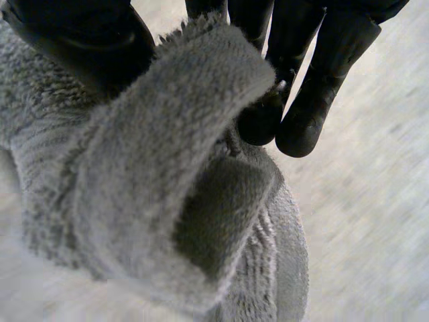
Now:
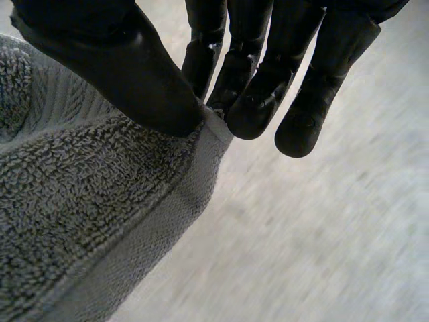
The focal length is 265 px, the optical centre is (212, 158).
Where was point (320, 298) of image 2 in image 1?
[345, 240]
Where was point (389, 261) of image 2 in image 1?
[415, 211]
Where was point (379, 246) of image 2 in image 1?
[406, 196]
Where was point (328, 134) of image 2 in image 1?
[363, 86]
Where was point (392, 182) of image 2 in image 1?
[426, 136]
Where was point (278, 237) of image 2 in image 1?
[308, 184]
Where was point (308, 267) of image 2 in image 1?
[335, 212]
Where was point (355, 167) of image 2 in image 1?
[388, 120]
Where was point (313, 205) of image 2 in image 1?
[343, 156]
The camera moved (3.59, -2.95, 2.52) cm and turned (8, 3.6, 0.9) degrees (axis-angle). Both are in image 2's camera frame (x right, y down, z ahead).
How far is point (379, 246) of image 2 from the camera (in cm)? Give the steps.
Same point in image 1: (406, 196)
Lens distortion: small
Corrected for the turn = (406, 196) rotated by (-8, -3.6, -0.9) degrees = (387, 229)
Shift in y = 229 − 246 = -17 px
Pixels from centre = 229 − 158 = 71 px
Depth = (focal length × move down − pixels from centre × move ahead) ÷ shift = (265 × (-2.95) − 71 × 2.52) ÷ (-17) = (-781.75 − 178.92) ÷ (-17) = -960.67 ÷ (-17) = 56.5 cm
